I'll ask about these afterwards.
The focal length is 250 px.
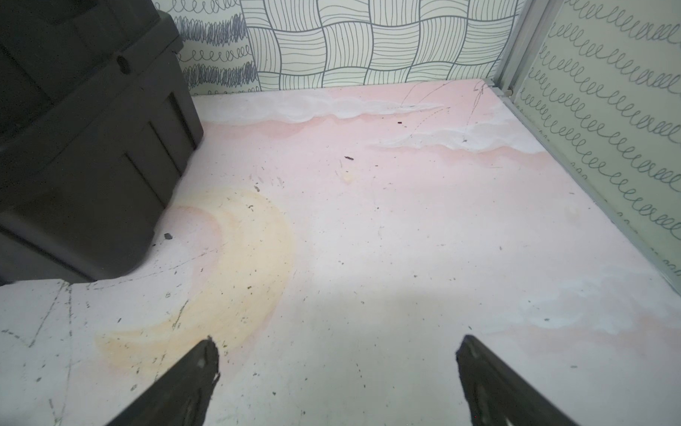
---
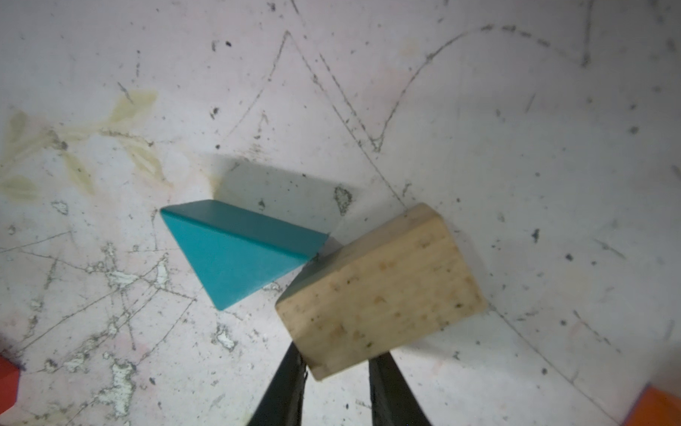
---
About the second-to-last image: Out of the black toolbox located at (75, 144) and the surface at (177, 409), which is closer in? surface at (177, 409)
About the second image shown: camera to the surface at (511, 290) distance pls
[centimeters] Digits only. 10.0
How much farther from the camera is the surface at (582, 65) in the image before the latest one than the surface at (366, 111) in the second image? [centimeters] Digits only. 20.6
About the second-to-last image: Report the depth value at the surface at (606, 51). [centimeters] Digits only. 28.2
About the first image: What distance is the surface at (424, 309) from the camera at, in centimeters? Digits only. 17.7
